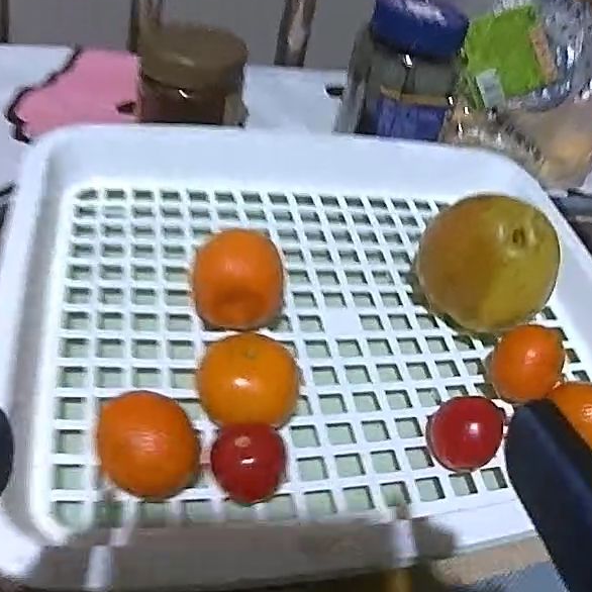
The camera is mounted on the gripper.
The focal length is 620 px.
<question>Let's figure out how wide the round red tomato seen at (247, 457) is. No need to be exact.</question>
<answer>1 inch</answer>
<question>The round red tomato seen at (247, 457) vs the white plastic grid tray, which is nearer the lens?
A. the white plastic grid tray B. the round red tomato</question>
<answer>B</answer>
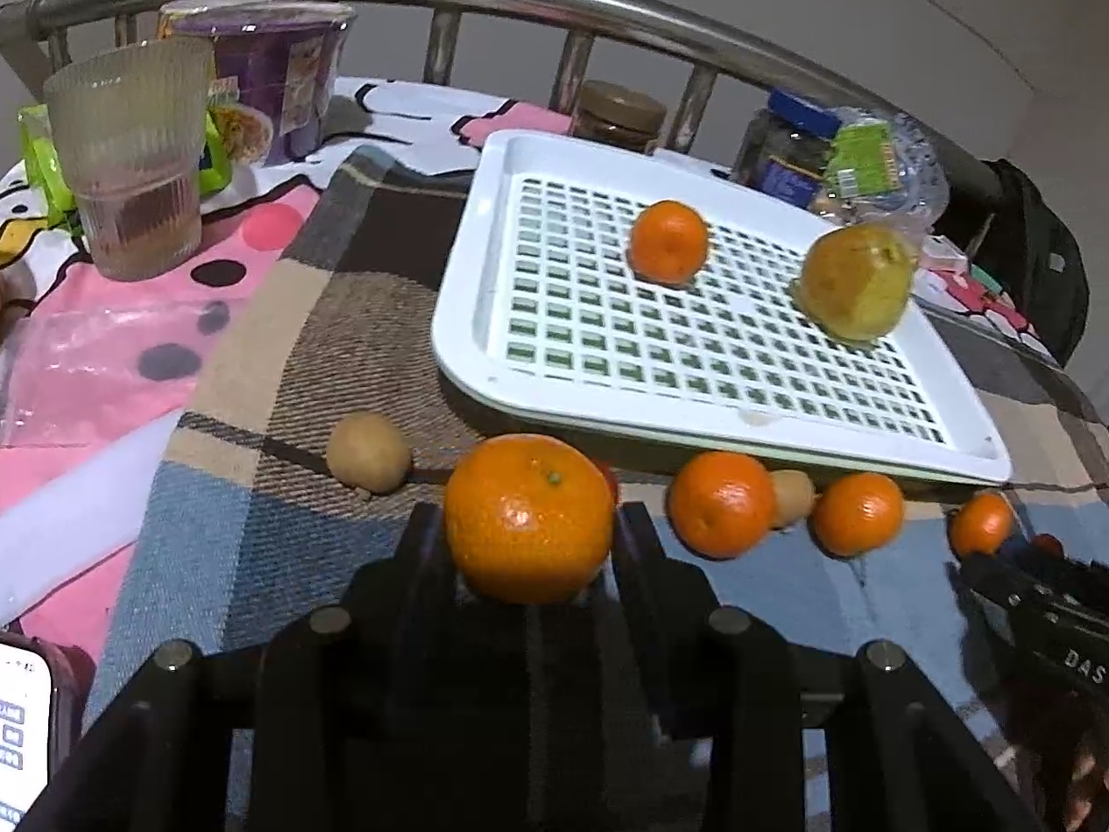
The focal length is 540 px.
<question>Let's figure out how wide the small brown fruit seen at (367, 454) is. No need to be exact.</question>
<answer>1 inch</answer>
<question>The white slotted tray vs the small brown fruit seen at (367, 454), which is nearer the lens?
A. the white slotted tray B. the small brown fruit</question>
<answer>B</answer>
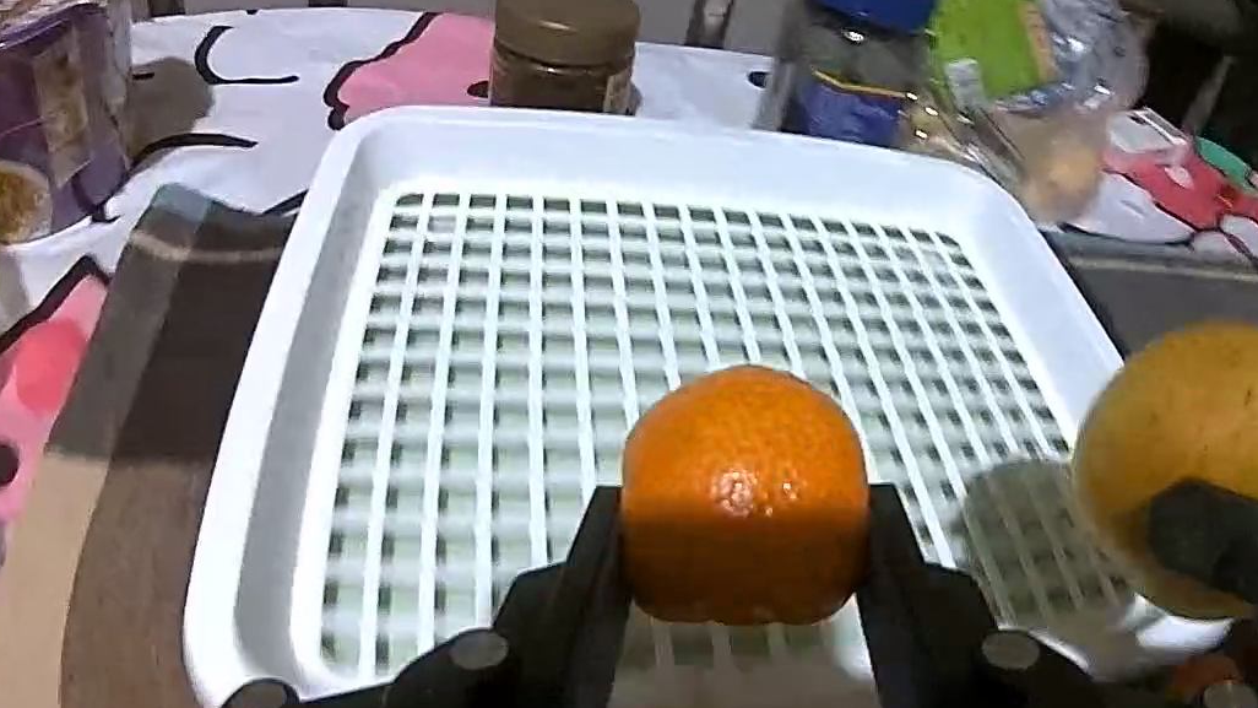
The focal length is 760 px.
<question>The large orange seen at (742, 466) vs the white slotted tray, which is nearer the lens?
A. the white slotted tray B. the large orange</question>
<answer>B</answer>
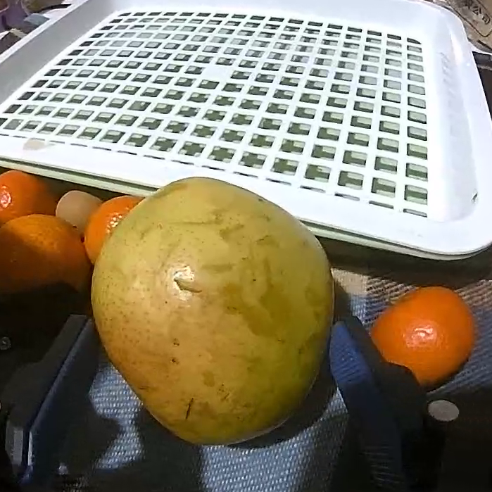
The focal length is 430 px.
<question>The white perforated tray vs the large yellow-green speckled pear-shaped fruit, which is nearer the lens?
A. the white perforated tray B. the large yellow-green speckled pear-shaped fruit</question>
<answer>B</answer>
